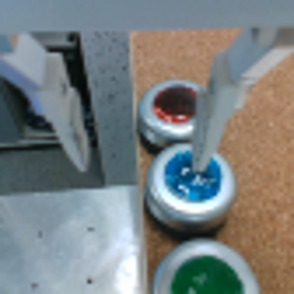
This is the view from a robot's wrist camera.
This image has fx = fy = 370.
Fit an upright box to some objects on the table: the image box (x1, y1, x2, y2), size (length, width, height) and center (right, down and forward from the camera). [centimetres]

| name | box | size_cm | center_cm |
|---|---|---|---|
| blue and silver jar | [144, 144, 238, 234] | [6.2, 6.0, 4.4] | [3.2, 3.7, 28.0] |

